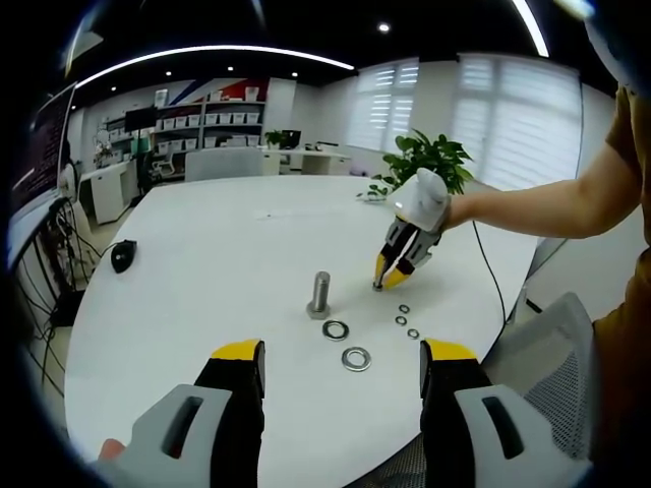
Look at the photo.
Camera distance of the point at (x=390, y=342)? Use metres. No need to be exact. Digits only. 0.26
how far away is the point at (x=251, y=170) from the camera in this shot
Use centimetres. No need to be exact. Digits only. 100
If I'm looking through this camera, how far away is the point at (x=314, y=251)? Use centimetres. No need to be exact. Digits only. 45
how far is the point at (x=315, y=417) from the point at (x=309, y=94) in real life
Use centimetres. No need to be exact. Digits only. 567
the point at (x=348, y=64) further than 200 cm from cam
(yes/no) Yes.
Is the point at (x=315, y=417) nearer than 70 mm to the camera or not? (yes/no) No.
